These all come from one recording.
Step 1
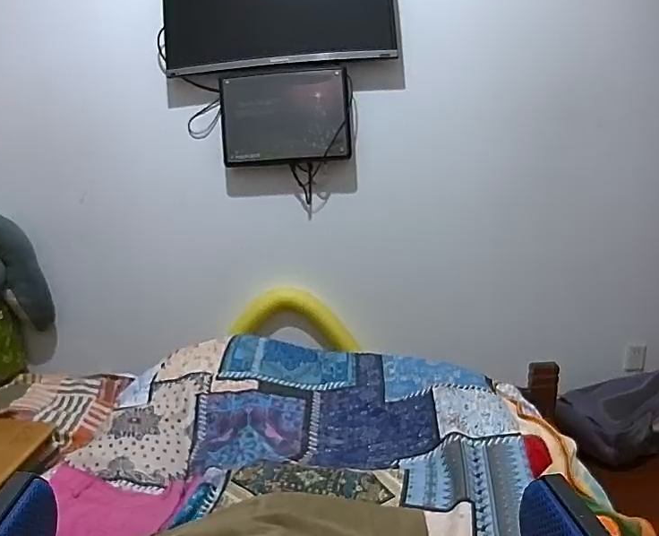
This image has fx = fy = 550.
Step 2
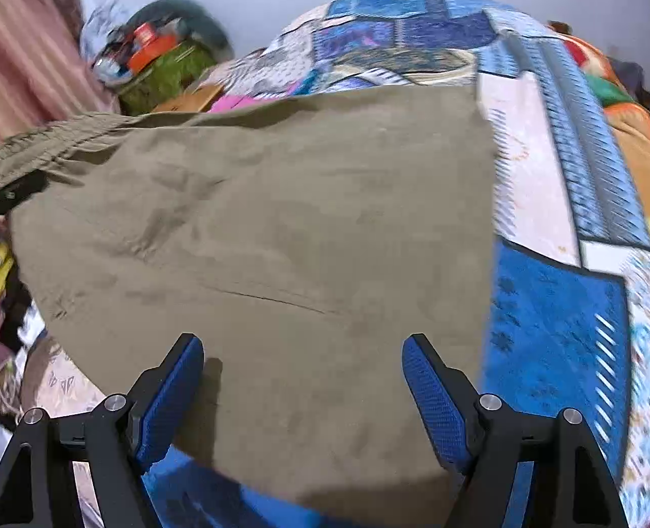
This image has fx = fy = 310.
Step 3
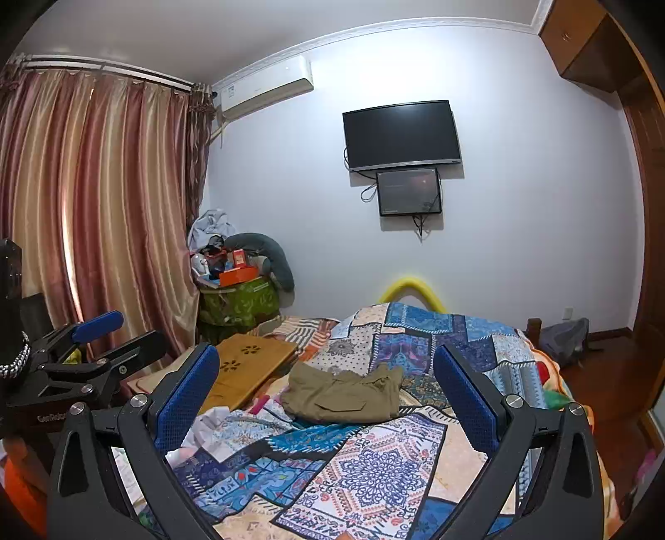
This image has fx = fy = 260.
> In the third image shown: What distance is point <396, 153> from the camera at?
1.43 m
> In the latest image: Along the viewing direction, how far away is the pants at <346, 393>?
0.56 m
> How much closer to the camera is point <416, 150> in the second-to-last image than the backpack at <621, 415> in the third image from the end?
1.32 m
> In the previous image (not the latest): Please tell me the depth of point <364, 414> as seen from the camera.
0.12 m
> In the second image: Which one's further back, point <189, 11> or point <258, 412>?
Point <189, 11>
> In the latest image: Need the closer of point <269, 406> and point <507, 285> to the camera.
Point <269, 406>
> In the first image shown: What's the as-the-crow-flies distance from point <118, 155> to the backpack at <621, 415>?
1.84 m
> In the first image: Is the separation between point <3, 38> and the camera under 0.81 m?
No
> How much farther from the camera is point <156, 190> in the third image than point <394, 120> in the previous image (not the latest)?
1.31 m
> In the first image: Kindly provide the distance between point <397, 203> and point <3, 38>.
1.57 m
